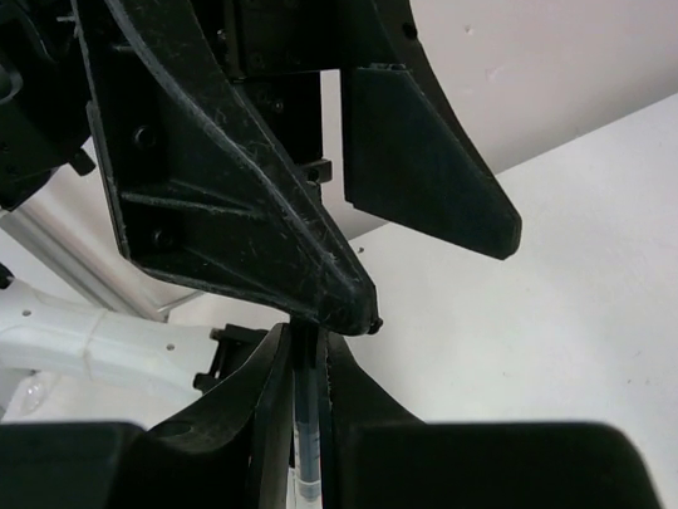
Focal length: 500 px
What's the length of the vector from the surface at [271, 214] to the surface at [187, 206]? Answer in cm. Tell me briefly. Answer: Close to 3.0 cm.
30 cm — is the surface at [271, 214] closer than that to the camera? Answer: yes
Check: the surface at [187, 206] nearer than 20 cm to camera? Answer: yes
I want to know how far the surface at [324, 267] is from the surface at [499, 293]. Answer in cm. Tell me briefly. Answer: It comes to 43.5 cm.
